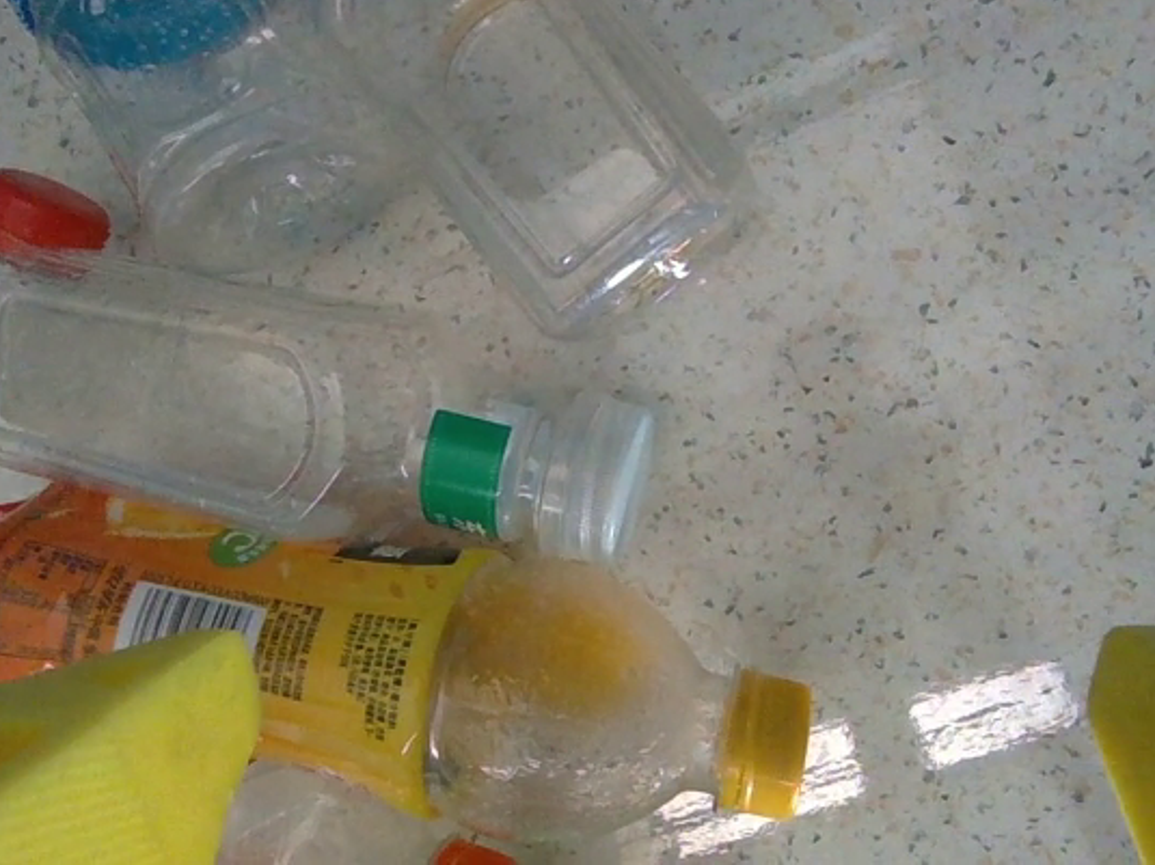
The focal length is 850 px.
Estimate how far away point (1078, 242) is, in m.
0.211
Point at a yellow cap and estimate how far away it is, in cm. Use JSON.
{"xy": [771, 708], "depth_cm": 18.9}
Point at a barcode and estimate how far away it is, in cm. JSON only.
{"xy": [162, 611], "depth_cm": 19.3}
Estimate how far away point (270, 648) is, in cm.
18.8
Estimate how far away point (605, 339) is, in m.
0.233
